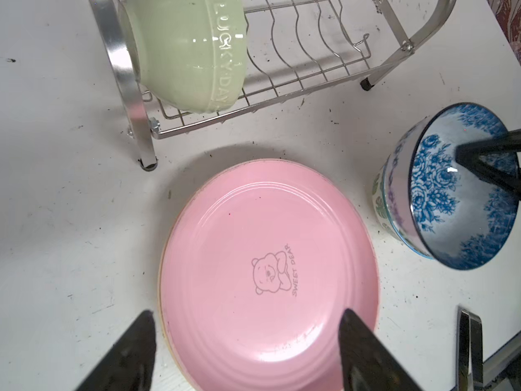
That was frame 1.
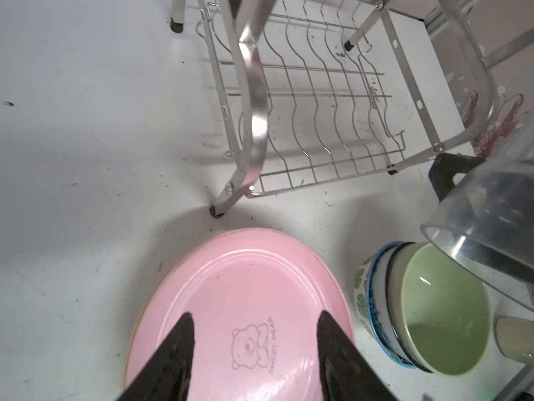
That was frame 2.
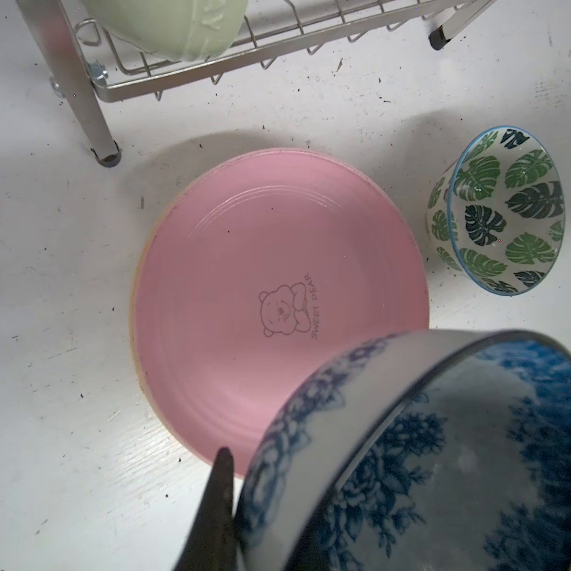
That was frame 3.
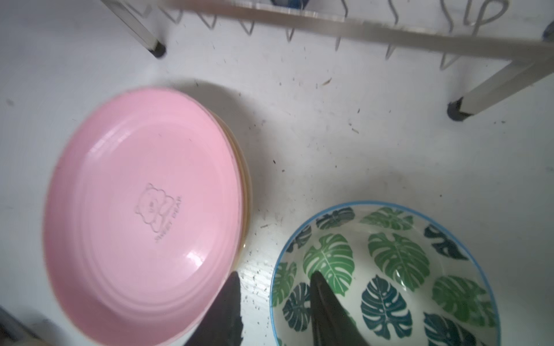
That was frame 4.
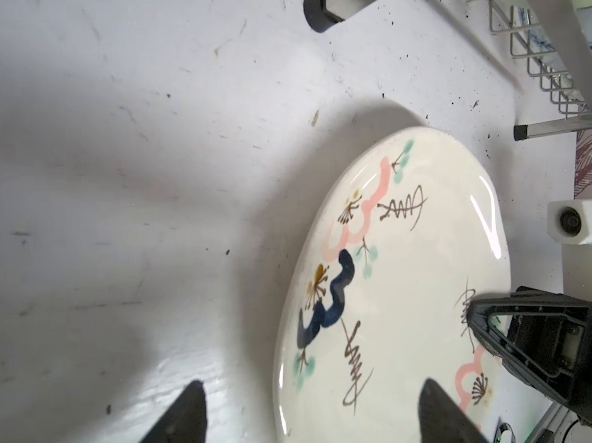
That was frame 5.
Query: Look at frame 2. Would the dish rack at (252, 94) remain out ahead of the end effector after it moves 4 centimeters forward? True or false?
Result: True
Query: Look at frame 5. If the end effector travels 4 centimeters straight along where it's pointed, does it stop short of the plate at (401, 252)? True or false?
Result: True
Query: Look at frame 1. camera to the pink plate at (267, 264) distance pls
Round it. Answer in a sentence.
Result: From where the picture was taken, the pink plate at (267, 264) is about 27 centimeters away.
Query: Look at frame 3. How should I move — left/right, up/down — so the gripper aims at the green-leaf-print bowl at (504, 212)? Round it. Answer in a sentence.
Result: For a straight-on approach to the green-leaf-print bowl at (504, 212), shift the end effector 24 centimeters right and 1 centimeter up.
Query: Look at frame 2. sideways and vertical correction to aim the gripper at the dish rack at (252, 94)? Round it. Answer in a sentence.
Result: The lateral and vertical move bringing the gripper in line with the dish rack at (252, 94) is 0 centimeters right and 7 centimeters up.
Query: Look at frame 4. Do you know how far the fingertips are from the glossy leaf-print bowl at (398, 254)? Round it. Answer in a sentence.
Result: The distance separating the glossy leaf-print bowl at (398, 254) from the fingertips is 11 centimeters.
